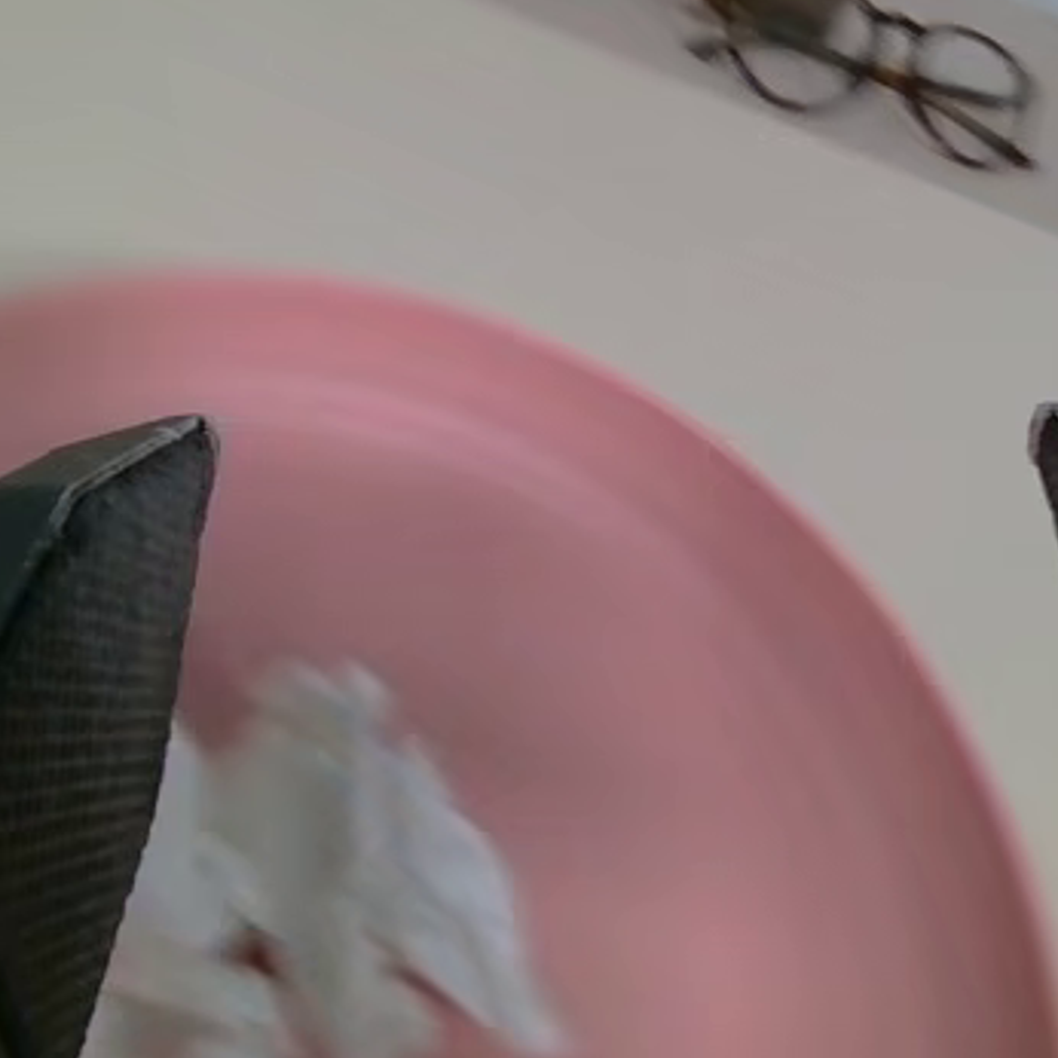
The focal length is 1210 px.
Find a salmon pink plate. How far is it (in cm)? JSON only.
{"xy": [720, 775], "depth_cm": 19.0}
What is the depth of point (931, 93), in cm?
43.8
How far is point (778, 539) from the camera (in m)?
0.206
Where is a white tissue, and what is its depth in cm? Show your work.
Pixel: (313, 842)
Opposite edges: (260, 684), (316, 1043)
Size in the image = sqrt((316 - 260)^2 + (1043 - 684)^2) = 363 px
Physical size: about 4.8 cm
Depth = focal length * physical size / size in the image = 1210 * 4.8 / 363 = 16.0 cm
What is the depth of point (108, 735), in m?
0.077
